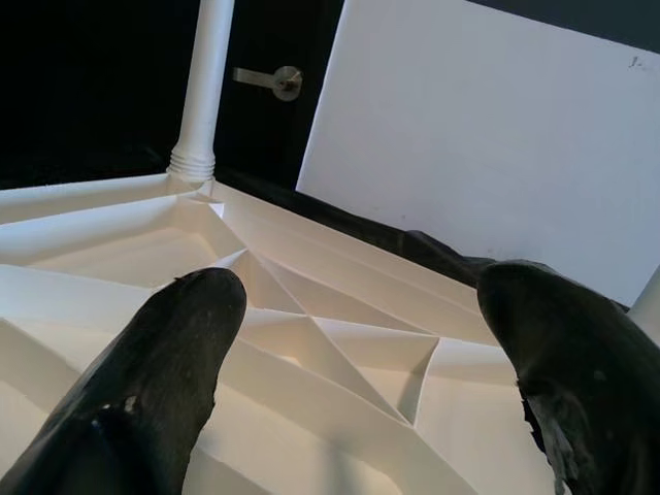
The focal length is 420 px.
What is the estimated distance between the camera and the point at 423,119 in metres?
0.63

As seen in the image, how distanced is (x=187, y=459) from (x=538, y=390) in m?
0.07

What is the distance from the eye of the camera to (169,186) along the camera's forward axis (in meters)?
0.45

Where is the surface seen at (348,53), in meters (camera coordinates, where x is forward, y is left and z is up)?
(0.647, -0.029, 0.289)

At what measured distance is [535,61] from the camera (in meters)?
0.57

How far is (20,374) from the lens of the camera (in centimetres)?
17.6

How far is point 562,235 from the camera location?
0.61m

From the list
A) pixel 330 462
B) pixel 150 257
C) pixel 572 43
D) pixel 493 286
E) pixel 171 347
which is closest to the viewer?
pixel 171 347

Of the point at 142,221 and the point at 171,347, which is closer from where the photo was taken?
the point at 171,347

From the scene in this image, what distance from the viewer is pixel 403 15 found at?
2.002 feet

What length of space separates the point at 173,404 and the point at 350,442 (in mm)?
158

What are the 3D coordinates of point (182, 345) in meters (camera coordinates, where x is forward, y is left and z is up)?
(0.071, 0.025, -0.018)

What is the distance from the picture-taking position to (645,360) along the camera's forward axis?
0.06 metres

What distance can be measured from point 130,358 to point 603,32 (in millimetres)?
669

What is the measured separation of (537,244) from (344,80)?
0.39 meters

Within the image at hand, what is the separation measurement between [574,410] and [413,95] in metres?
0.62

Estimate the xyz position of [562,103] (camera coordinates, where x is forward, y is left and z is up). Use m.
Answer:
(0.579, -0.325, 0.189)

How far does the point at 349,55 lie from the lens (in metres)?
0.65

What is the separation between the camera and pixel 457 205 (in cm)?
63.8

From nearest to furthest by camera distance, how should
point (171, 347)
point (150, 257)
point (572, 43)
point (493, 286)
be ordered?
point (171, 347) → point (493, 286) → point (150, 257) → point (572, 43)

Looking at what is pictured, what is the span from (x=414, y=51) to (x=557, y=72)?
200 millimetres

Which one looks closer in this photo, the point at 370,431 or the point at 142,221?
the point at 370,431

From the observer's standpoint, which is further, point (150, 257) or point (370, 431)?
point (150, 257)
